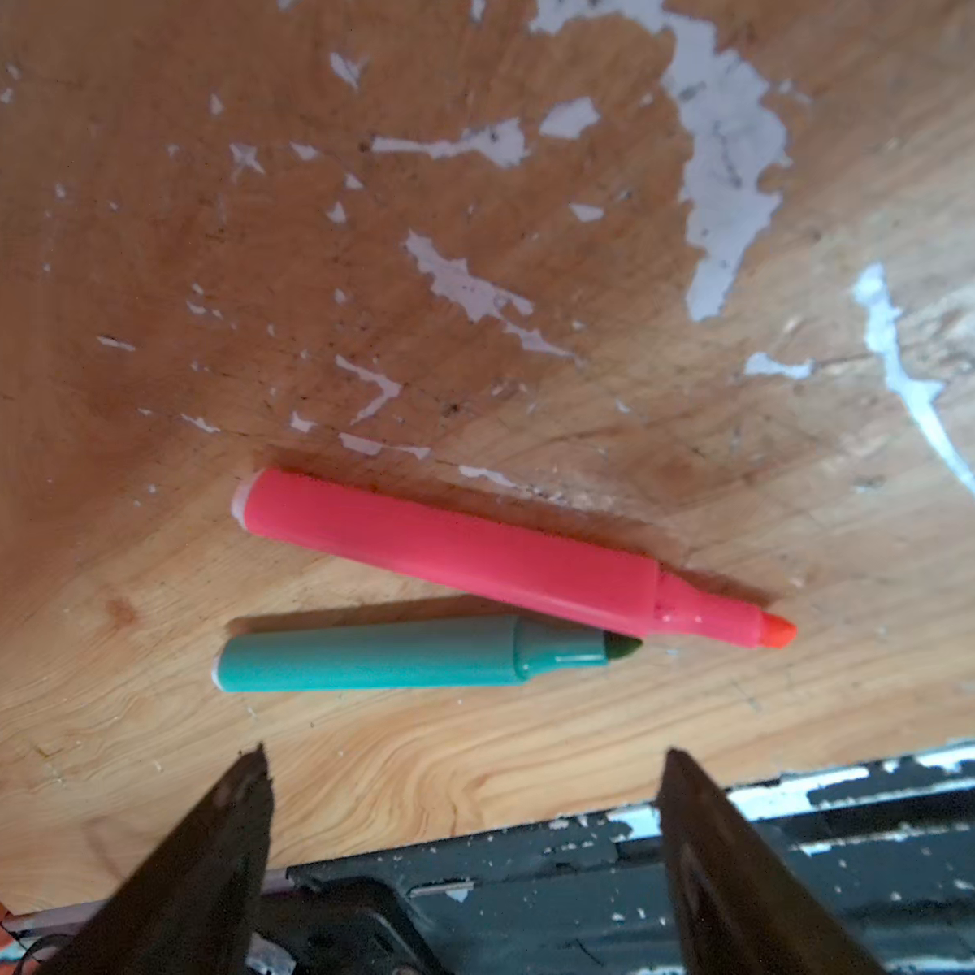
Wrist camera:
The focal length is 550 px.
Prompt: What distance is the green pen at <391, 655> from the robot's fingertips?
Response: roughly 1.9 inches

Prompt: How does the arm need to move the fingertips, in the gripper frame, to reach the pink-red pen at <476, 557>?
Response: 0.2 inches right; 0.7 inches up; 1.5 inches forward

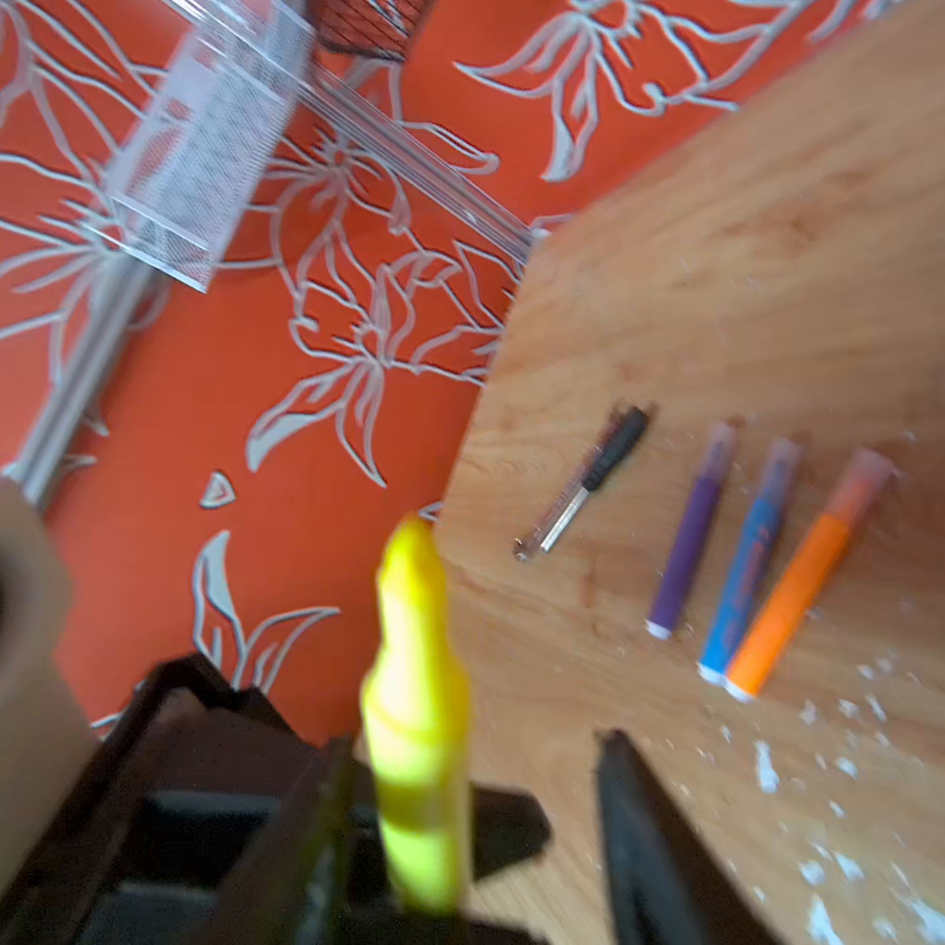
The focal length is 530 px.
Prompt: What distance is the screwdriver at <594, 479> from the robot's fingertips?
Response: roughly 14.1 inches

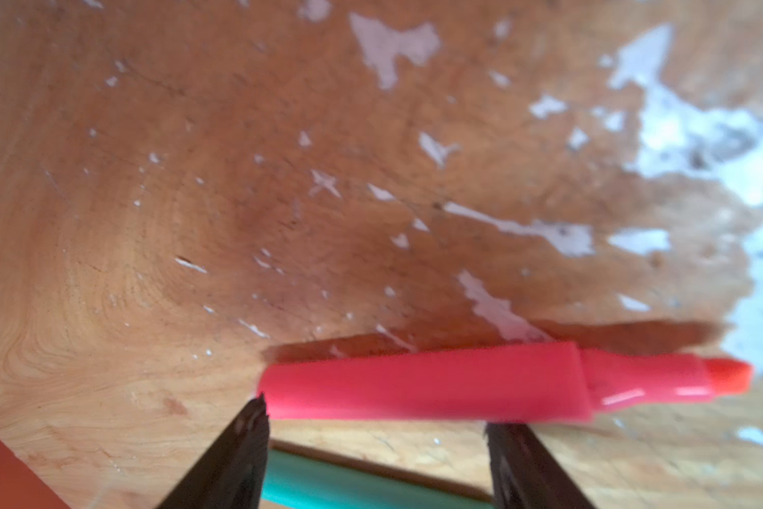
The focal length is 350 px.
Prompt: What distance is the green pen at <374, 502> from the robot's fingertips?
Response: roughly 2.0 inches

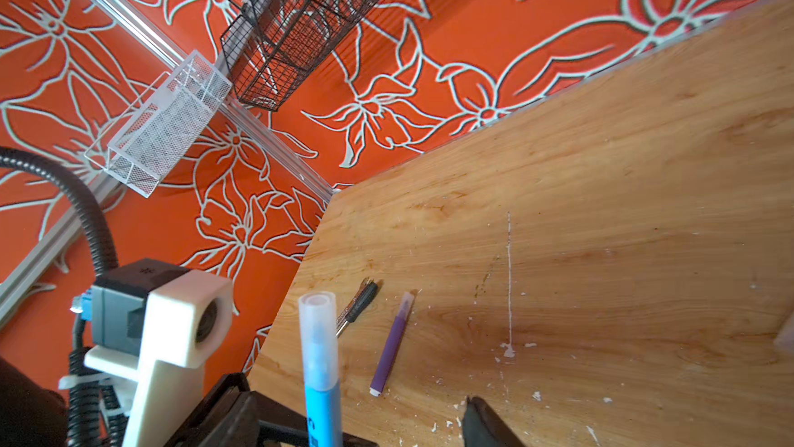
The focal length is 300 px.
Prompt: What distance is the purple pen at <392, 348> from the robot's fingertips?
Response: roughly 12.9 inches

